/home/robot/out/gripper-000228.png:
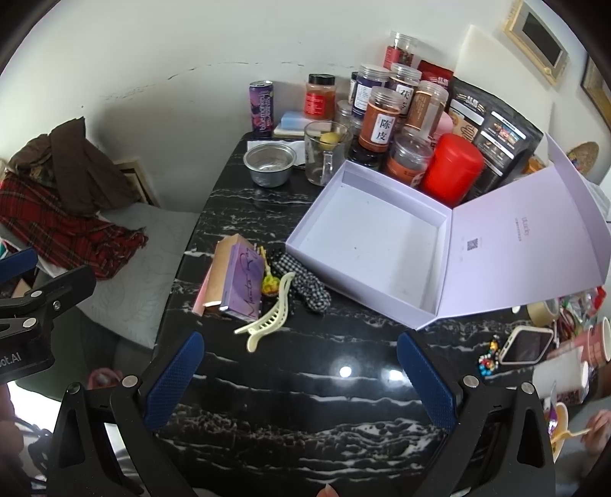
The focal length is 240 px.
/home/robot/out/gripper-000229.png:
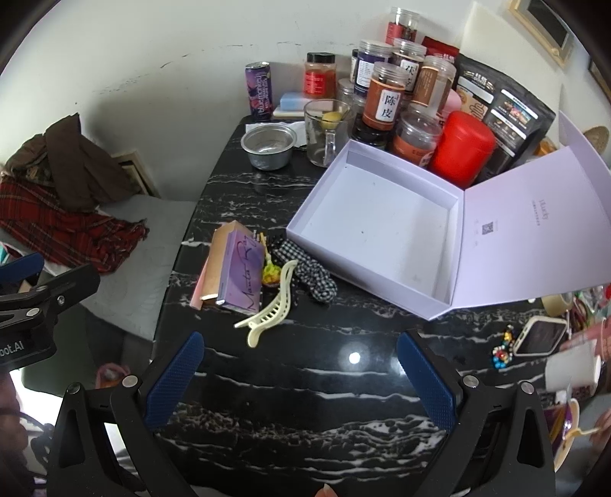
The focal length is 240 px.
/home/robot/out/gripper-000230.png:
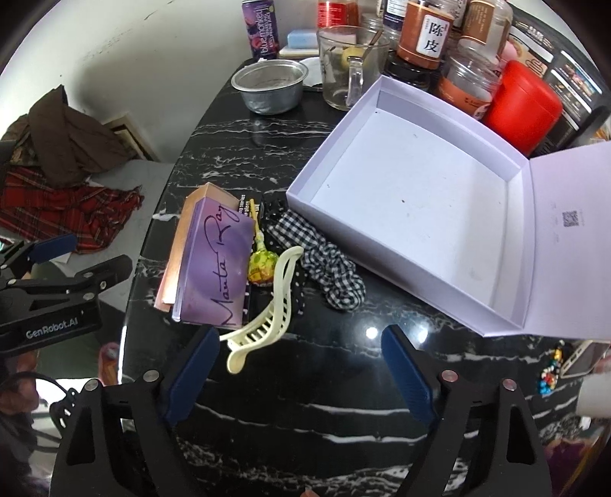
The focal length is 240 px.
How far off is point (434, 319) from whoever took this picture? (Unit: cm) 18.3 centimeters
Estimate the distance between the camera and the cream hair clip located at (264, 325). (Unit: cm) 16.1 centimeters
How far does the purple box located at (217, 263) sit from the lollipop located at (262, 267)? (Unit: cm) 3.2 centimeters
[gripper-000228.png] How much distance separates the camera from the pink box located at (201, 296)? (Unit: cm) 30.9 centimeters
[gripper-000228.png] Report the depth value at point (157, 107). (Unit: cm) 48.4 centimeters
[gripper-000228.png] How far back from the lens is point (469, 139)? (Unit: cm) 35.4 centimeters
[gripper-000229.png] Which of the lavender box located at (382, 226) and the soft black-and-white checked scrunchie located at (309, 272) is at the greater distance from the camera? the lavender box
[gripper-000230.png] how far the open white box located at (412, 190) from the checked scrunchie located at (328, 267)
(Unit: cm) 13.1 centimeters
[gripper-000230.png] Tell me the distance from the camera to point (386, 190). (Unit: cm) 21.9 centimeters
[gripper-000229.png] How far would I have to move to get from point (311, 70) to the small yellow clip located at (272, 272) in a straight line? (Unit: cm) 41.5 centimeters
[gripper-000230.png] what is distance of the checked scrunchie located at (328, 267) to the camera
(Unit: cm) 17.5 centimeters
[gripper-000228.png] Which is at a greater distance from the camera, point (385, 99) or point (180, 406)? point (385, 99)
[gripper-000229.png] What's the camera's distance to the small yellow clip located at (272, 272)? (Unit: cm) 27.3 centimeters
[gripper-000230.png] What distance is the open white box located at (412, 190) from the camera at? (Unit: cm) 21.8 centimeters
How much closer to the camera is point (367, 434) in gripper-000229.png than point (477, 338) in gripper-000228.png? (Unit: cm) 7.8 centimeters
